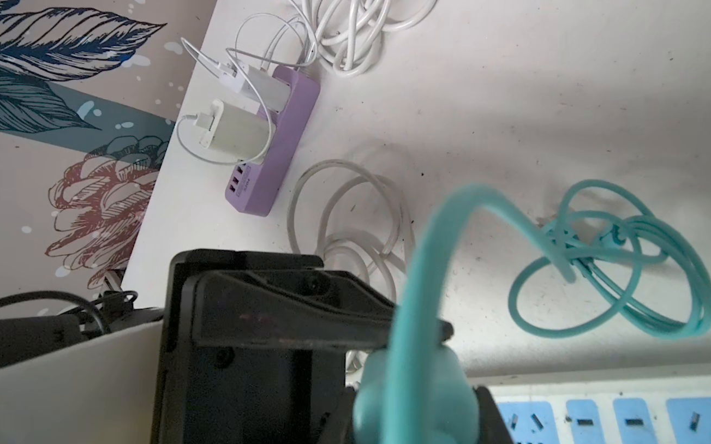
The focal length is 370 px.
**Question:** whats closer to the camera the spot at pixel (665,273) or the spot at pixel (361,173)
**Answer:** spot at pixel (665,273)

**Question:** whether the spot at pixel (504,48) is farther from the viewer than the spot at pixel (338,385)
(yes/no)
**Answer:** Yes

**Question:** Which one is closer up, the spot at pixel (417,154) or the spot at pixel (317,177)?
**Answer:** spot at pixel (417,154)

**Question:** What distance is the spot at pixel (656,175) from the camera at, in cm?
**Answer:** 19.4

